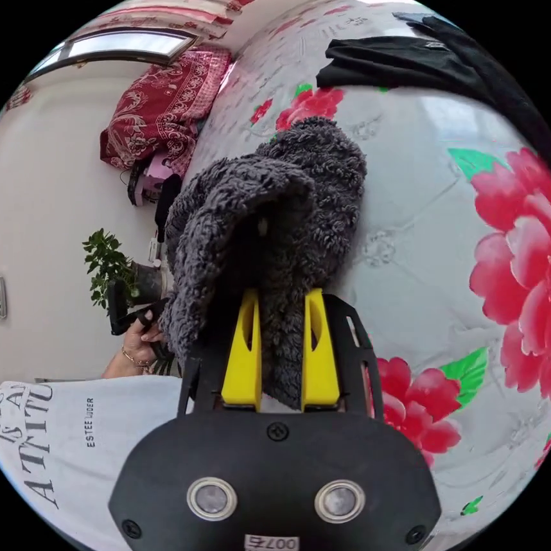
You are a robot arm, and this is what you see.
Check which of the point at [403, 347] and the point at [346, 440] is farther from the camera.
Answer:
the point at [403, 347]
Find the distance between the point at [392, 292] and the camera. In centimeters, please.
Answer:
15.3 centimeters
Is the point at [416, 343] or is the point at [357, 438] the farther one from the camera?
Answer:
the point at [416, 343]
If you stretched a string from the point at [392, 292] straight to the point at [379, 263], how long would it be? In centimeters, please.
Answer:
3.1 centimeters
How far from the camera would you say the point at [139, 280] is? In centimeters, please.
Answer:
79.9 centimeters
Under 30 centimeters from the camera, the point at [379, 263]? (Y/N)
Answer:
Y
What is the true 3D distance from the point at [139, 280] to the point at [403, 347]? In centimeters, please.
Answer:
107.2 centimeters
